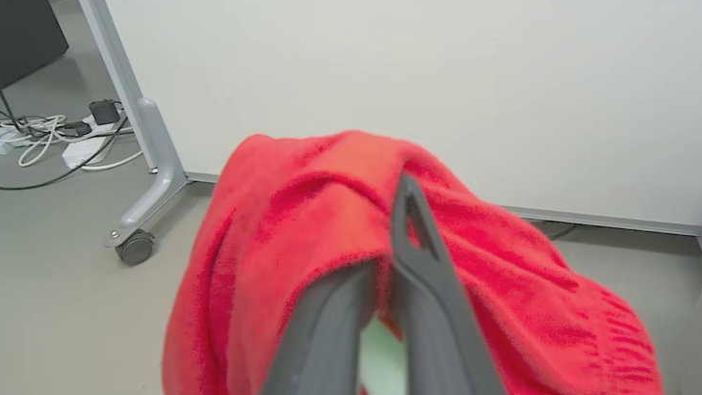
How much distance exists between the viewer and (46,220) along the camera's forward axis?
1.014 m

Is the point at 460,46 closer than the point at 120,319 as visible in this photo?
Yes

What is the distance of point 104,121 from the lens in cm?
129.3

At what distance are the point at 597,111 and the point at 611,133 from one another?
3.9 cm

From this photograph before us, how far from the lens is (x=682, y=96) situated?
538 millimetres

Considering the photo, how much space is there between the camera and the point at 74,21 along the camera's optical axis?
7.179 feet

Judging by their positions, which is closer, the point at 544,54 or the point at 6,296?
the point at 544,54

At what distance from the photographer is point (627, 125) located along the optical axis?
584mm

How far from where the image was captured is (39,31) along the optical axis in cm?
182.1

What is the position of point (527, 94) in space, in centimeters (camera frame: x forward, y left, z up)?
(60.7, -23.6, 13.7)

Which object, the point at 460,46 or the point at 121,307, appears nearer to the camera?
the point at 460,46

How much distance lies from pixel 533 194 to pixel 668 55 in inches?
10.50

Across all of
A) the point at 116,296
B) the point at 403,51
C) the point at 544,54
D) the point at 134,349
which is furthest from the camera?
the point at 116,296

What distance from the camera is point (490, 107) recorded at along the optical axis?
0.636 meters

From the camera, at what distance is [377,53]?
64.4 cm

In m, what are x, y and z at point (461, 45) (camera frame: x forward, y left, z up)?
(0.595, -0.144, 0.199)

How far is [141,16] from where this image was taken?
747 mm

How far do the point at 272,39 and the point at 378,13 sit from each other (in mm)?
174

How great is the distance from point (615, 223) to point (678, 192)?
9.9cm

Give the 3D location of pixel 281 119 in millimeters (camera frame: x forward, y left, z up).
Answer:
(781, 114, 128)

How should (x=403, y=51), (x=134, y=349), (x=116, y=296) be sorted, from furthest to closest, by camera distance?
(x=116, y=296) > (x=134, y=349) > (x=403, y=51)

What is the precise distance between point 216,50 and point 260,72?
0.078 meters

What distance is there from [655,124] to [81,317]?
2.943 feet
